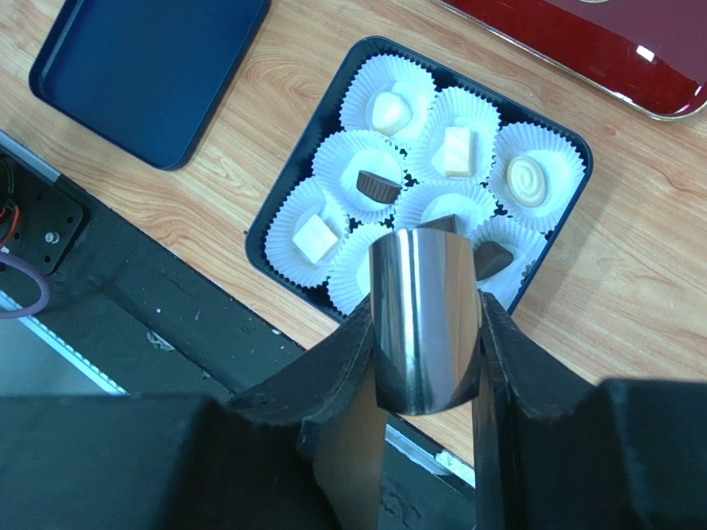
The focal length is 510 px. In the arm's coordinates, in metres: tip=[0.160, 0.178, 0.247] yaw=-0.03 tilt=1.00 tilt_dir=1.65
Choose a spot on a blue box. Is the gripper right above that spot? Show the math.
Blue box: pixel (289, 181)
Where the gripper would land: (425, 301)
Gap right in the picture ~ -0.134 m
Gap up in the picture ~ 0.085 m
Picture right, in the arm's axes = (cos(yaw), sin(yaw)) = (cos(-0.03), sin(-0.03)) = (1.000, -0.030)
Picture up, in the arm's axes = (-sin(yaw), cos(yaw)) = (0.030, 1.000)
Move = gap right * picture right + gap up * picture up = -0.134 * (1.000, -0.030) + 0.085 * (0.030, 1.000) = (-0.131, 0.089) m
Goal = tip + move = (0.160, 0.178) + (-0.131, 0.089) = (0.029, 0.267) m
Length of the move = sqrt((-0.131)**2 + 0.089**2) = 0.158 m
Lined up (within 0.02 m)? 0.158 >= 0.02, so no
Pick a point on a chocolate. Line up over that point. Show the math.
Chocolate: pixel (458, 152)
Where the gripper would land: (425, 301)
Gap right in the picture ~ -0.016 m (measured in the arm's xy plane; from this camera angle, the point appears right of the landing spot)
Gap up in the picture ~ 0.107 m
Picture right, in the arm's axes = (cos(yaw), sin(yaw)) = (cos(-0.03), sin(-0.03)) = (1.000, -0.030)
Picture up, in the arm's axes = (-sin(yaw), cos(yaw)) = (0.030, 1.000)
Move = gap right * picture right + gap up * picture up = -0.016 * (1.000, -0.030) + 0.107 * (0.030, 1.000) = (-0.013, 0.107) m
Goal = tip + move = (0.160, 0.178) + (-0.013, 0.107) = (0.147, 0.285) m
Length of the move = sqrt((-0.013)**2 + 0.107**2) = 0.108 m
Lined up before moving (within 0.02 m)? 0.108 >= 0.02, so no
